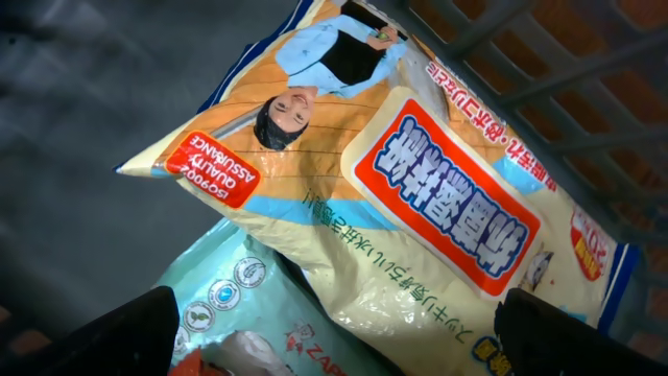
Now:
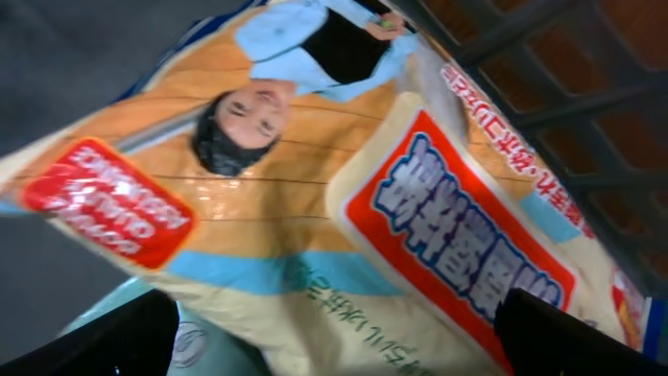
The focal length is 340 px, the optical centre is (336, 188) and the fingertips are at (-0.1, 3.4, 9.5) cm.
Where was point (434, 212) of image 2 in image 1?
[422, 172]
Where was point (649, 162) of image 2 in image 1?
[597, 128]
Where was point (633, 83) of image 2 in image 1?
[569, 68]
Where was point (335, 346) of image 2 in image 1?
[353, 266]
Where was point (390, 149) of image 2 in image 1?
[385, 128]
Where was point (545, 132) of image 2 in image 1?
[520, 108]
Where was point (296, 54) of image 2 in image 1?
[317, 67]
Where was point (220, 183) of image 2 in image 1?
[273, 154]
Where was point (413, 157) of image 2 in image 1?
[403, 133]
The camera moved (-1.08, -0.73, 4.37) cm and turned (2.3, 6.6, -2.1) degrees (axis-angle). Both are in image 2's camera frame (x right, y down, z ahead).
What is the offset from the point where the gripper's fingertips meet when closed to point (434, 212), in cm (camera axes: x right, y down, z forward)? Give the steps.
Same point in image 1: (422, 172)
Lens distortion: small
With the camera's turn undone = (422, 172) rotated by (-2.3, -6.6, 2.1) degrees = (382, 188)
Disparity in x = 382 - 434 = -52 px
Pixels from centre = 382 - 336 = 46 px
Depth = (focal length * move right - pixels from centre * move ahead) / disparity = (340 * (-1.08) - 46 * 4.37) / (-52) = (-367.2 - 201.02) / (-52) = -568.22 / (-52) = 10.9 cm
Right of the camera = (x - centre x) * depth / focal length = (434 - 336) * 10.9 / 340 = 3.1 cm
Down from the camera = (y - centre y) * depth / focal length = (212 - 188) * 10.9 / 340 = 0.8 cm
From the fingertips = (right, down, depth) - fingertips = (3.1, 0.8, 10.9) - (-0.1, 3.4, 9.5) = (3.2, -2.6, 1.4) cm
Between the fingers? no
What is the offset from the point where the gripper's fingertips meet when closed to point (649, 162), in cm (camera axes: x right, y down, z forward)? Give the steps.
Same point in image 1: (597, 128)
Lens distortion: small
With the camera's turn undone = (597, 128) rotated by (-2.3, -6.6, 2.1) degrees = (540, 154)
Disparity in x = 540 - 649 = -109 px
Pixels from centre = 540 - 336 = 204 px
Depth = (focal length * move right - pixels from centre * move ahead) / disparity = (340 * (-1.08) - 204 * 4.37) / (-109) = (-367.2 - 891.48) / (-109) = -1258.68 / (-109) = 11.5 cm
Right of the camera = (x - centre x) * depth / focal length = (649 - 336) * 11.5 / 340 = 10.6 cm
Down from the camera = (y - centre y) * depth / focal length = (162 - 188) * 11.5 / 340 = -0.9 cm
From the fingertips = (right, down, depth) - fingertips = (10.6, -0.9, 11.5) - (-0.1, 3.4, 9.5) = (10.7, -4.3, 2.0) cm
Between the fingers? no
